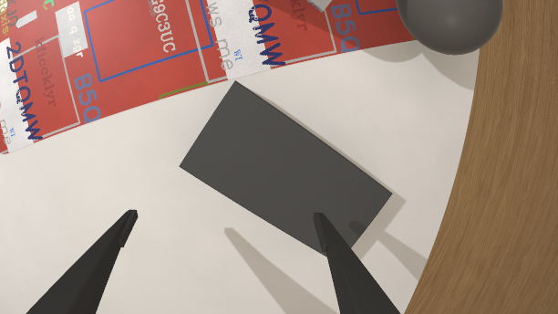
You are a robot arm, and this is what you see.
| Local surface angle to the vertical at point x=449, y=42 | 21 degrees |
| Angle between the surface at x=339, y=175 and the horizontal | 0 degrees |
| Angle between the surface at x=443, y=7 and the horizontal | 50 degrees |
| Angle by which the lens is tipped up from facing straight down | 14 degrees |
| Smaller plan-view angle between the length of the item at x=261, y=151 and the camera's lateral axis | 35 degrees |
